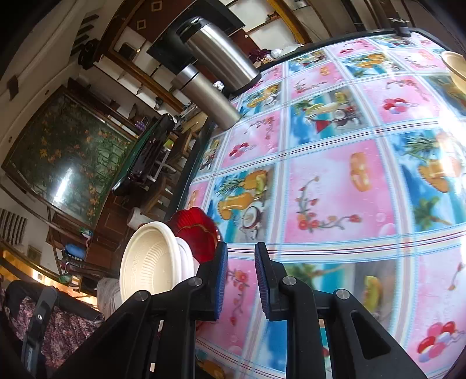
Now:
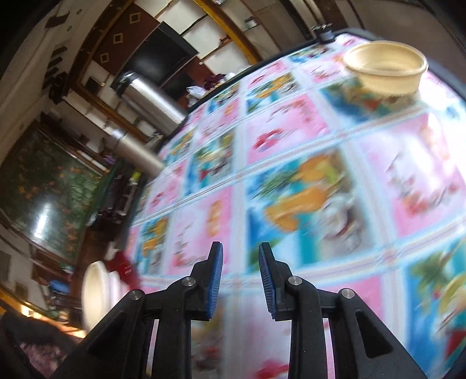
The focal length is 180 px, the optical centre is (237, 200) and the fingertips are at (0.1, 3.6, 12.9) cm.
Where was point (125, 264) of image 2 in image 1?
[199, 226]
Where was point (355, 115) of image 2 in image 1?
[458, 108]
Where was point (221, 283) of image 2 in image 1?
[389, 246]
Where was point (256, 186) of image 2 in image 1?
[402, 144]
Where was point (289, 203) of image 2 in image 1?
[437, 167]
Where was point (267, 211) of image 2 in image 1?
[419, 171]
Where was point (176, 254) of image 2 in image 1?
[300, 214]
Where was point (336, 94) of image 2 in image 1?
[437, 85]
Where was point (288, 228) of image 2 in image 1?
[441, 189]
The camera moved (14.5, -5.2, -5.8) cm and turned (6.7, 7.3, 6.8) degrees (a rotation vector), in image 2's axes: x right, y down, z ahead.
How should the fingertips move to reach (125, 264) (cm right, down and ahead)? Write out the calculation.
In image 1: (199, 226)
Lens distortion: too large to triangulate
Estimated depth ≈ 26.8 cm
Right of the camera ≈ -20.7 cm
Down from the camera ≈ 11.8 cm
Offset = (right, down, depth) - fingertips = (-20.7, 11.8, 26.8) - (0.1, 3.6, 12.9) = (-20.8, 8.2, 13.9) cm
Would the fingertips close on that exact spot? no
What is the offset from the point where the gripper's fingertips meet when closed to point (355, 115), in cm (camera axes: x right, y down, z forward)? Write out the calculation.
In image 1: (458, 108)
Lens distortion: too large to triangulate
Estimated depth ≈ 17.9 cm
Right of the camera ≈ 15.4 cm
Down from the camera ≈ -11.2 cm
Offset = (right, down, depth) - fingertips = (15.4, -11.2, 17.9) - (0.1, 3.6, 12.9) = (15.3, -14.8, 5.0) cm
Would the fingertips close on that exact spot? no
